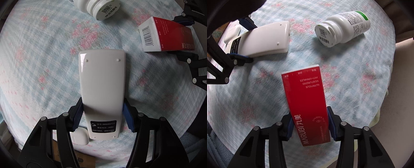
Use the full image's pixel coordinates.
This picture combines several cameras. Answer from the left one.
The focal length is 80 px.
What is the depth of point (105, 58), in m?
0.086
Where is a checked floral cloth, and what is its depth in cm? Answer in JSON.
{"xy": [38, 58], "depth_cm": 9.9}
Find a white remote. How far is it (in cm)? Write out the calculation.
Position in the image: (102, 88)
Edge pixels: (81, 96), (124, 96)
Span in the image = 124 - 81 = 43 px
Physical span ≈ 5.4 cm
Depth = focal length * physical span / span in the image = 80 * 5.4 / 43 = 10.0 cm
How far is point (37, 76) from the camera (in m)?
0.110
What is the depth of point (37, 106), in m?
0.124
